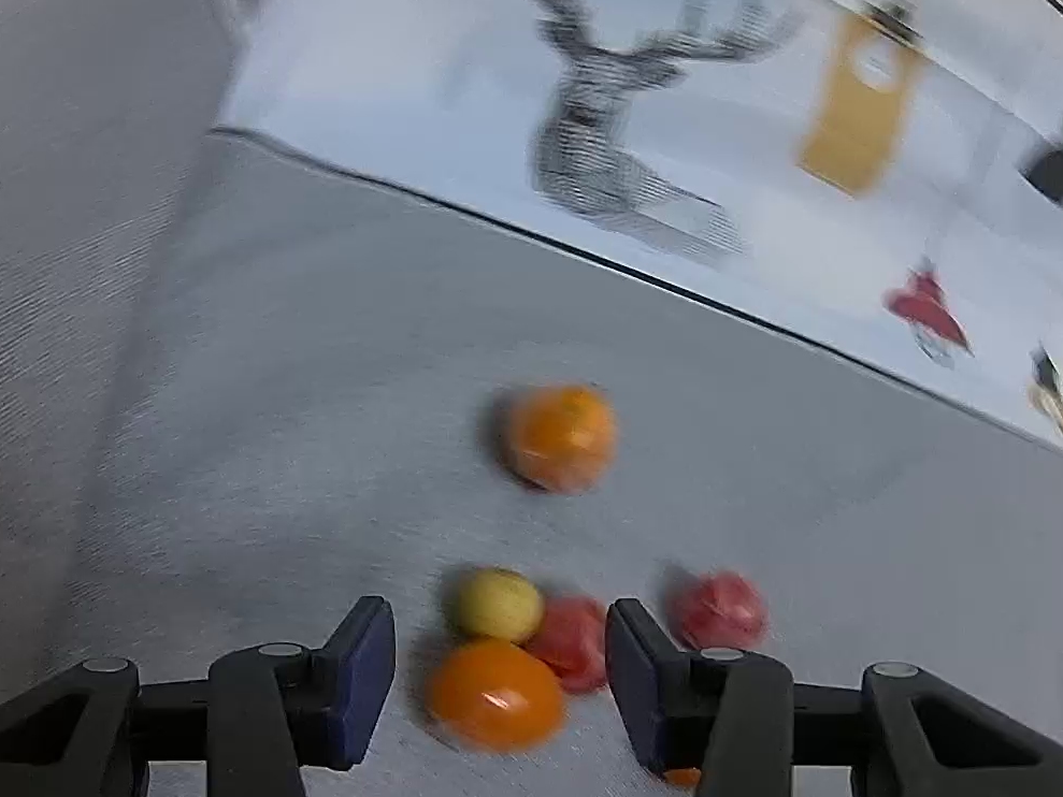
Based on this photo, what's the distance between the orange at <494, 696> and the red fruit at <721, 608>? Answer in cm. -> 9.7 centimeters
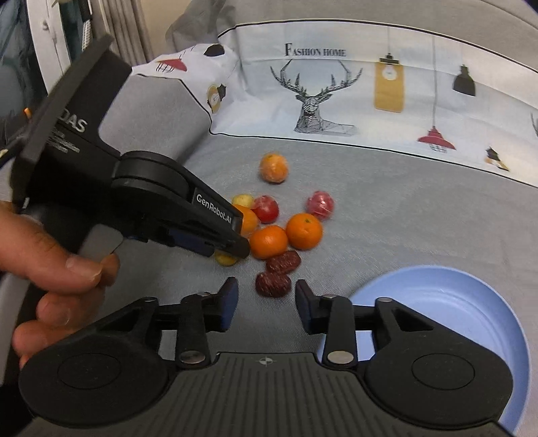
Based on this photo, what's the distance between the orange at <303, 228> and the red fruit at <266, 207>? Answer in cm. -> 5.6 centimeters
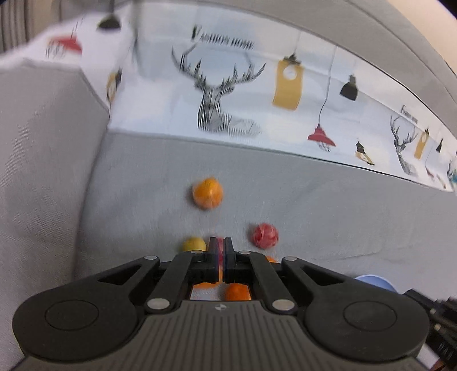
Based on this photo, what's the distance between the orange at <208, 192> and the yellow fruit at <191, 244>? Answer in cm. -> 6.6 centimeters
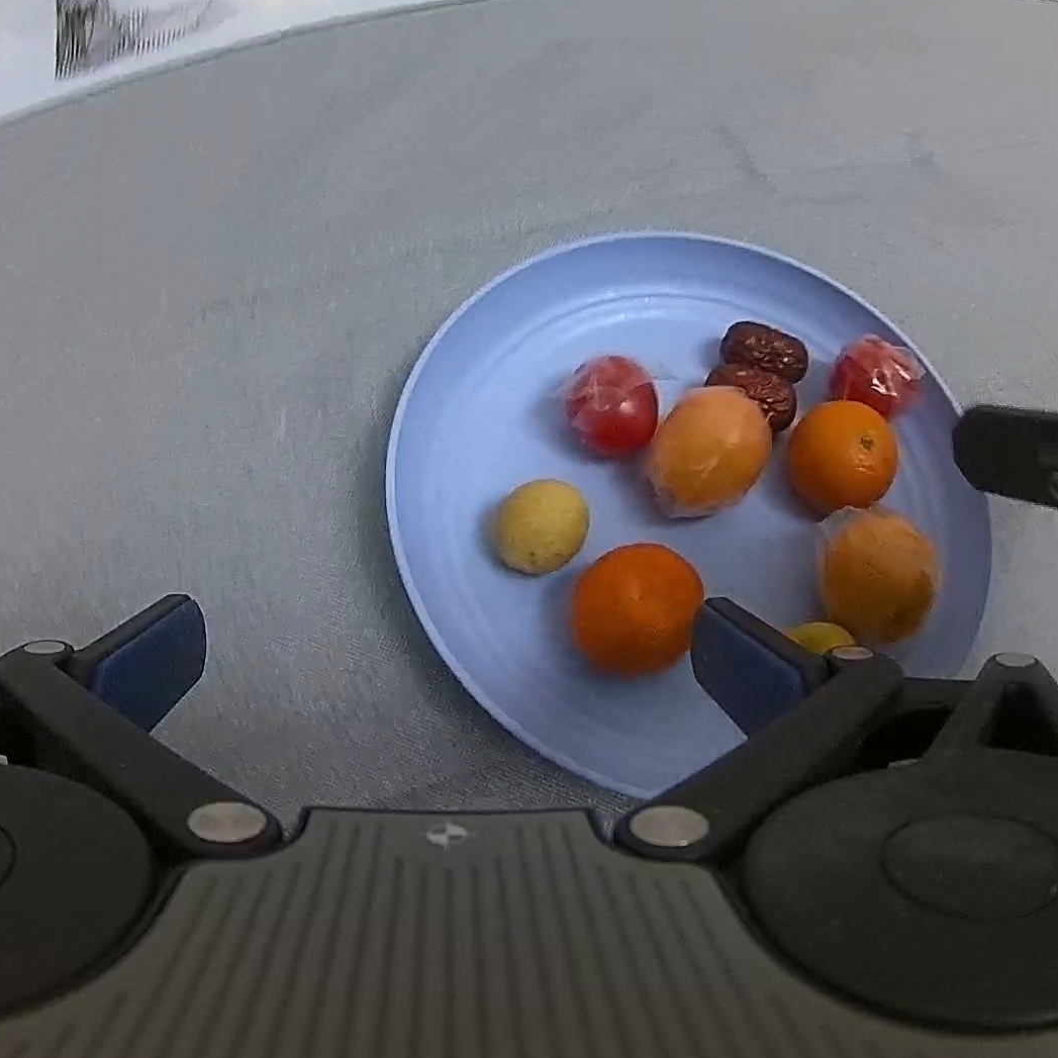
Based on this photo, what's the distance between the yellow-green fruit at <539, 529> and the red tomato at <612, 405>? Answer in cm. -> 4.7 centimeters
